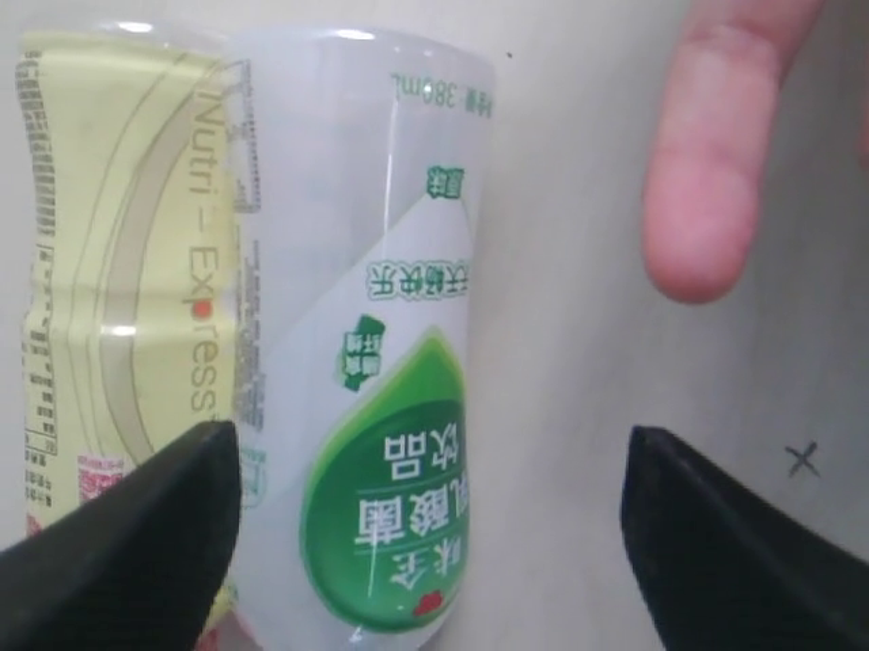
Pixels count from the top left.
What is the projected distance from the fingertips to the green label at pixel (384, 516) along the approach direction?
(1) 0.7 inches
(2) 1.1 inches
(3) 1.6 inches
(1)
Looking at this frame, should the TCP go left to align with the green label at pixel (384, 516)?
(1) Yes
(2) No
(1)
